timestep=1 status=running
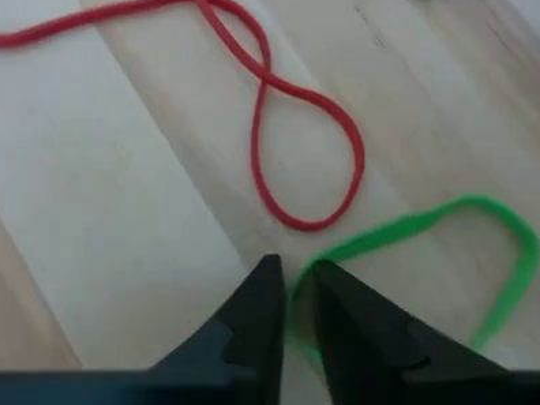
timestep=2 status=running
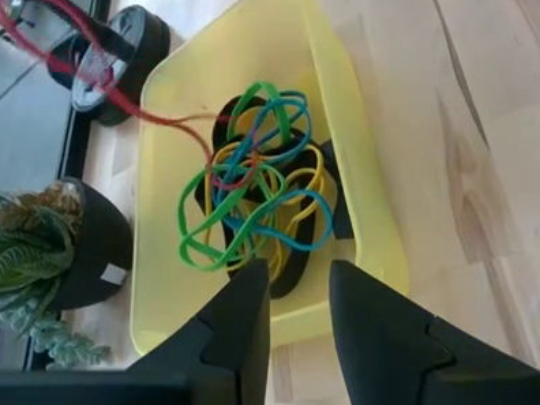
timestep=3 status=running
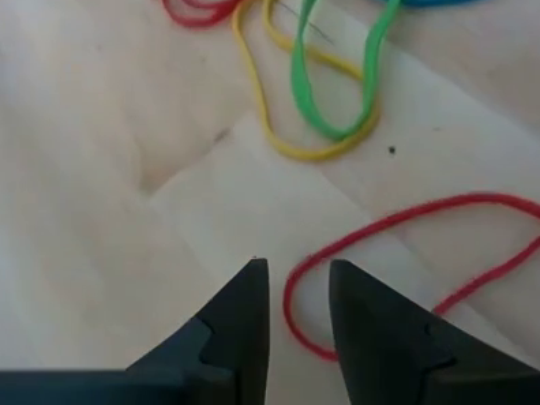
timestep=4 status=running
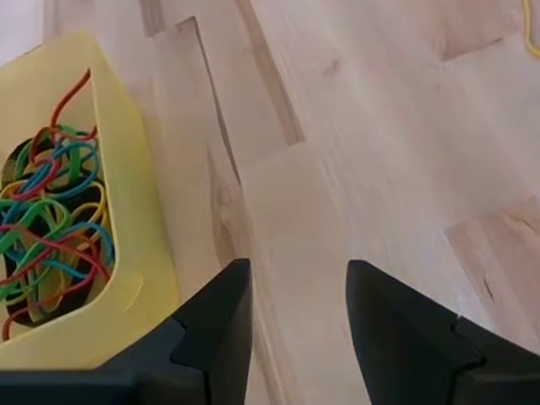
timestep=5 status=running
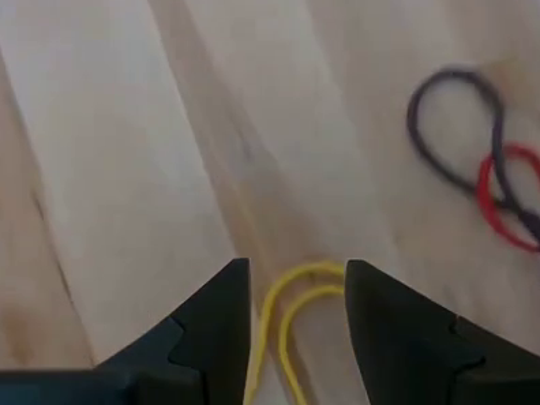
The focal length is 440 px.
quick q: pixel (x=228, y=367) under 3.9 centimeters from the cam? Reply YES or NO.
NO
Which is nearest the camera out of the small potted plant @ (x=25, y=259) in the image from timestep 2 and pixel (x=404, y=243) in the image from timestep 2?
pixel (x=404, y=243) in the image from timestep 2
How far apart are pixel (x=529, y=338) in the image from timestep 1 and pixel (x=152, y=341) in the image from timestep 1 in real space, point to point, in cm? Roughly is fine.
8
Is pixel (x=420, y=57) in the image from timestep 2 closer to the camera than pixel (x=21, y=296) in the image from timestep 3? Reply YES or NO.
NO
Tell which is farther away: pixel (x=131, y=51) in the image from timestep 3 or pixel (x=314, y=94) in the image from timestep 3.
pixel (x=131, y=51) in the image from timestep 3
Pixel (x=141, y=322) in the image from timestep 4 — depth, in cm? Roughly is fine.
20
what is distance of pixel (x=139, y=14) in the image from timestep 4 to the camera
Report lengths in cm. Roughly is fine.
37
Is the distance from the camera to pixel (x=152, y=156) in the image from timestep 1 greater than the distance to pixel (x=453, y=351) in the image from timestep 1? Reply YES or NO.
YES
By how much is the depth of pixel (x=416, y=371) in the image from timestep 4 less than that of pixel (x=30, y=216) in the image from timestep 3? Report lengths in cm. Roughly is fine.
7
